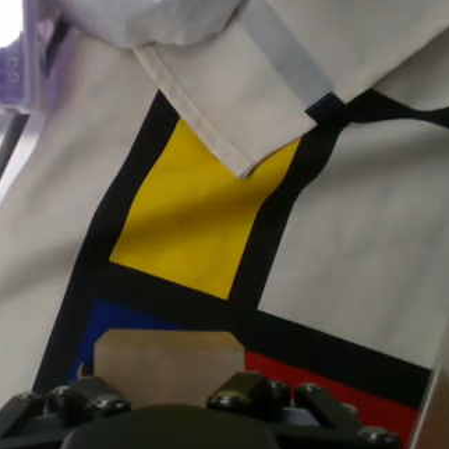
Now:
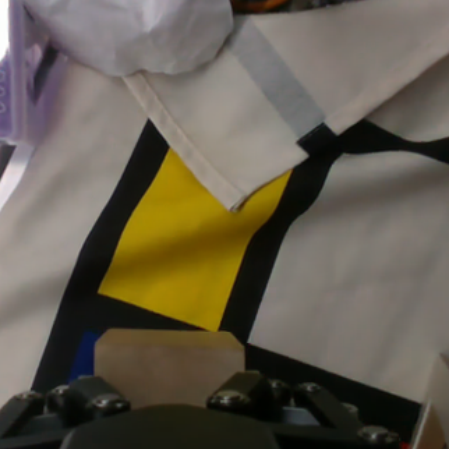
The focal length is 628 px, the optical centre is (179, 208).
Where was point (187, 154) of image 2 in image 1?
[197, 123]
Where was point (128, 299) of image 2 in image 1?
[140, 266]
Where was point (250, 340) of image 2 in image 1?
[260, 307]
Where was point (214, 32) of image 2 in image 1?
[222, 4]
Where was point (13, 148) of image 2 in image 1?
[26, 118]
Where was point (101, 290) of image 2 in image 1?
[112, 258]
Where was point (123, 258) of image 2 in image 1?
[134, 226]
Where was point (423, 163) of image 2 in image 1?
[430, 131]
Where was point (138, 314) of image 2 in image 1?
[149, 282]
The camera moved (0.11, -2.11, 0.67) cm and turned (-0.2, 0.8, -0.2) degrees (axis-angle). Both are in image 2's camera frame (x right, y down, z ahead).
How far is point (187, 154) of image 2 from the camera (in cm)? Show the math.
Same point in image 1: (197, 123)
Lens distortion: small
Without the rotation = (197, 123) rotated by (0.2, -0.8, 0.2) degrees = (189, 121)
Disparity in y = 121 - 154 = -33 px
Pixels from centre = 121 - 208 = -87 px
Depth = (focal length * move down - pixels from centre * move ahead) / disparity = (628 * (-2.11) - (-87) * 0.67) / (-33) = (-1325.08 - (-58.29)) / (-33) = -1266.79 / (-33) = 38.4 cm
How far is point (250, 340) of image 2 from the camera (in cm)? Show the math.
Same point in image 1: (260, 307)
Lens distortion: small
Without the rotation = (260, 307) rotated by (0.2, -0.8, 0.2) degrees = (251, 305)
Disparity in y = 305 - 340 = -35 px
Pixels from centre = 305 - 208 = 97 px
Depth = (focal length * move down - pixels from centre * move ahead) / disparity = (628 * (-2.11) - 97 * 0.67) / (-35) = (-1325.08 - 64.99) / (-35) = -1390.07 / (-35) = 39.7 cm
